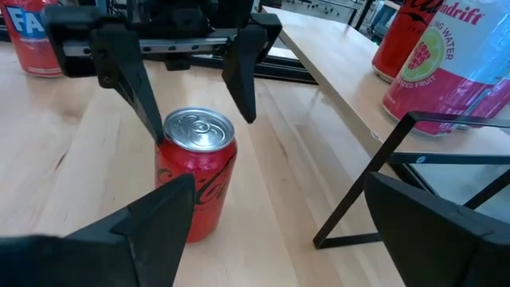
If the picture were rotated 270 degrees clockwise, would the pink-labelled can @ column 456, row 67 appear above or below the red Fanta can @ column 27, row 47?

Above.

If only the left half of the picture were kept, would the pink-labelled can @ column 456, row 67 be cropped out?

Yes.

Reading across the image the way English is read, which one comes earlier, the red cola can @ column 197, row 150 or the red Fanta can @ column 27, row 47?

The red Fanta can.

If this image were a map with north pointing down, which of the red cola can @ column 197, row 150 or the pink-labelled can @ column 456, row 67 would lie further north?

The red cola can.

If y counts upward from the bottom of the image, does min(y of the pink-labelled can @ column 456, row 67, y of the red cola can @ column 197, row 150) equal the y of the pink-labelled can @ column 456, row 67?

No.

